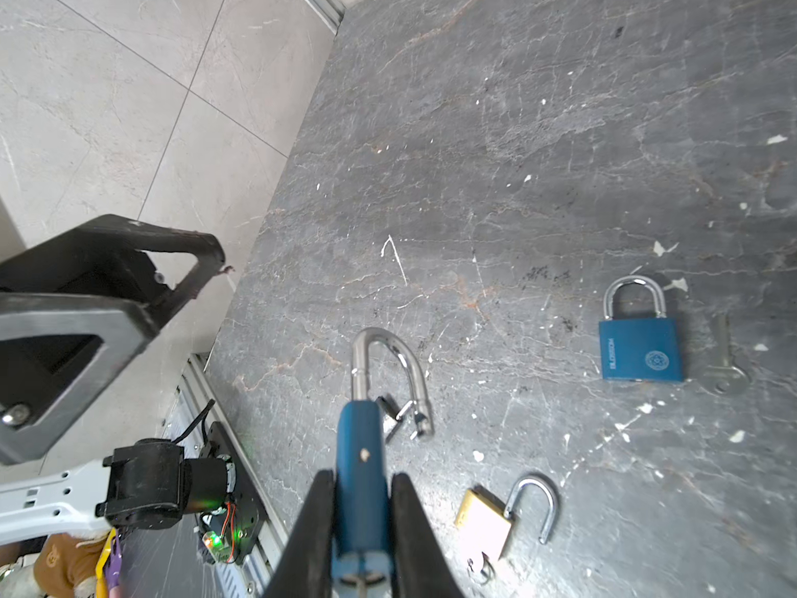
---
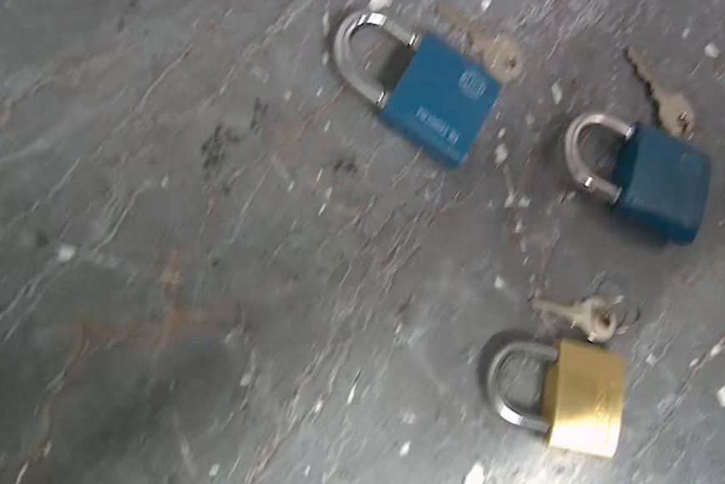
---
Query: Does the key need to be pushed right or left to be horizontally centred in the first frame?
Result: Left.
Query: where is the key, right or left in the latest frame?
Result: Right.
